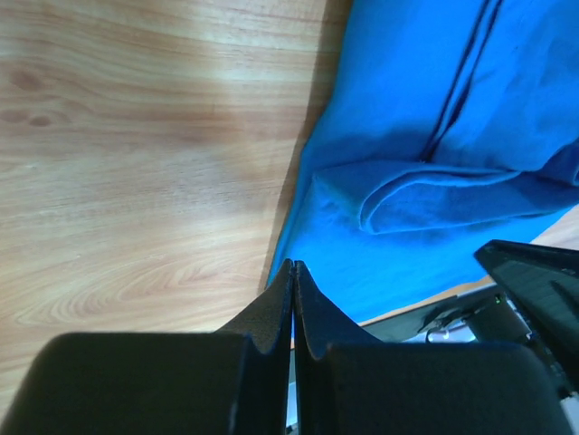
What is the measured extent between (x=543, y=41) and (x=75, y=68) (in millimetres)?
146

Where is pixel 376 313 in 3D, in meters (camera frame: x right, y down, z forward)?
(0.073, 0.083, 0.316)

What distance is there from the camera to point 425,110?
129mm

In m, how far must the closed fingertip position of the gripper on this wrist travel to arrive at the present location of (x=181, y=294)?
0.073

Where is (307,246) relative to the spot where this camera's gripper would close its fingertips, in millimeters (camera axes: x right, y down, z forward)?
(7, -8, 18)

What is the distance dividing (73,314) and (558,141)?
0.781 feet

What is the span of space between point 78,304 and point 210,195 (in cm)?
8.5

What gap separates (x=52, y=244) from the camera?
0.408 ft

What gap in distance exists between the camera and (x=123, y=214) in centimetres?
12.6

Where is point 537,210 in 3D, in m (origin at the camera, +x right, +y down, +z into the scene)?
(0.118, -0.005, 0.170)

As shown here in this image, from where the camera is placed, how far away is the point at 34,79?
8.3 cm

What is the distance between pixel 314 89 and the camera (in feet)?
0.379

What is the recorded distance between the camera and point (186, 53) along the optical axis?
9.1 centimetres

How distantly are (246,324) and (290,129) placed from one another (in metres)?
0.072

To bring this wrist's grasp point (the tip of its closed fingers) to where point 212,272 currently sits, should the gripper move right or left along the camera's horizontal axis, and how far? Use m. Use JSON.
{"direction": "left", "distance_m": 0.041}

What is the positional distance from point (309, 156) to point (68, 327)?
14.3 cm

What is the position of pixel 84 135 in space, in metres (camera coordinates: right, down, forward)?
(-0.059, -0.024, 0.098)

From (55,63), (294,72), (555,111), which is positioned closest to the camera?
(55,63)

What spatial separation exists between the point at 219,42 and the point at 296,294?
7.3cm

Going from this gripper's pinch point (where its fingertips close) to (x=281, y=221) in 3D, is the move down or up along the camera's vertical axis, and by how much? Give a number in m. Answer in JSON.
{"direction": "up", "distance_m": 0.020}

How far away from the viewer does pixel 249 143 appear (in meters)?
0.123

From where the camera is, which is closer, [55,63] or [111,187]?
[55,63]

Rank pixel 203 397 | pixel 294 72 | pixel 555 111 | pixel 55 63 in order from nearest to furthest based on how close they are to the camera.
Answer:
pixel 203 397 → pixel 55 63 → pixel 294 72 → pixel 555 111

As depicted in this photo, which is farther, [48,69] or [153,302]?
[153,302]

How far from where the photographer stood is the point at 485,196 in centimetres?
16.7

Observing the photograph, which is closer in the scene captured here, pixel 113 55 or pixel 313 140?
pixel 113 55

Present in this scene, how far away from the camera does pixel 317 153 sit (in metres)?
0.130
